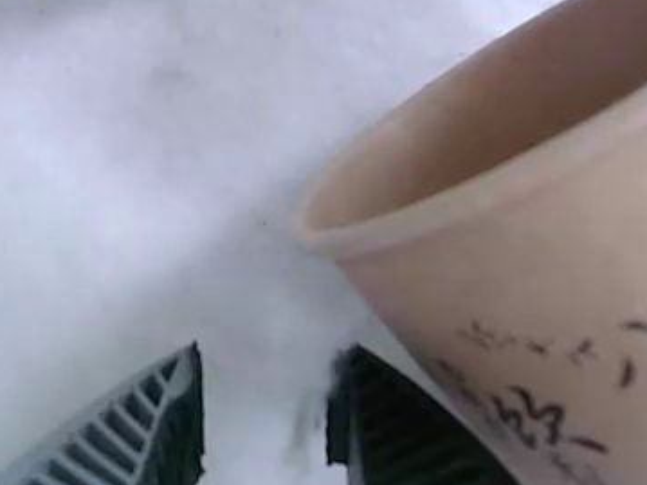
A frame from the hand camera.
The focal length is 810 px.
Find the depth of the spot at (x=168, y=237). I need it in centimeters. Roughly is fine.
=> I'd estimate 15 cm.
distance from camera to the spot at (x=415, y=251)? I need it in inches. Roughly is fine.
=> Looks like 4 in.
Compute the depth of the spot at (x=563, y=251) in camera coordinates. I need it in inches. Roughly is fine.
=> I'd estimate 3 in.
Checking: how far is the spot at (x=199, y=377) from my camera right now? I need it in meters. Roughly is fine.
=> Depth: 0.13 m.
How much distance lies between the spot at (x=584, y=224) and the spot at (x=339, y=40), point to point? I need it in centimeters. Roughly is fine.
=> I get 9 cm.
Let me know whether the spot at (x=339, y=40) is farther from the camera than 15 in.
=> No.
